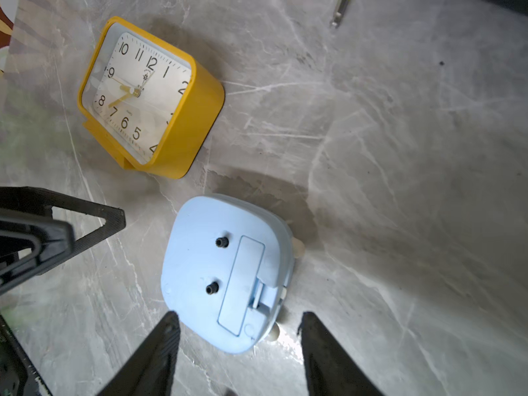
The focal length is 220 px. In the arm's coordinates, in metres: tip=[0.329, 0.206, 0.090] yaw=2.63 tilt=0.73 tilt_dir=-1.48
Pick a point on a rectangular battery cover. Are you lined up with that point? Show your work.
Rectangular battery cover: at (241, 280)
Going straight down, the gripper lands at: (272, 296)
Error right in the image ≈ -0.020 m
Error up in the image ≈ 0.006 m
Image right, in the arm's axes = (cos(yaw), sin(yaw)) = (cos(2.63), sin(2.63)) = (-0.872, 0.490)
Image up, in the arm's axes = (-sin(yaw), cos(yaw)) = (-0.490, -0.872)
Move = error right * image right + error up * image up = -0.020 * (-0.872, 0.490) + 0.006 * (-0.490, -0.872) = (0.015, -0.015) m
Goal = tip + move = (0.329, 0.206) + (0.015, -0.015) = (0.344, 0.191) m
Distance to move = sqrt(0.015^2 + (-0.015)^2) = 0.021 m
Lined up (within 0.02 m)? 0.021 >= 0.02, so no
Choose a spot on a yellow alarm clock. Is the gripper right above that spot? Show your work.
Yellow alarm clock: at (146, 99)
Going straight down, the gripper lands at: (272, 296)
Error right in the image ≈ -0.124 m
Error up in the image ≈ 0.149 m
Image right, in the arm's axes = (cos(yaw), sin(yaw)) = (cos(2.63), sin(2.63)) = (-0.872, 0.490)
Image up, in the arm's axes = (-sin(yaw), cos(yaw)) = (-0.490, -0.872)
Move = error right * image right + error up * image up = -0.124 * (-0.872, 0.490) + 0.149 * (-0.490, -0.872) = (0.035, -0.191) m
Goal = tip + move = (0.329, 0.206) + (0.035, -0.191) = (0.364, 0.015) m
Distance to move = sqrt(0.035^2 + (-0.191)^2) = 0.194 m
Lined up (within 0.02 m)? 0.194 >= 0.02, so no
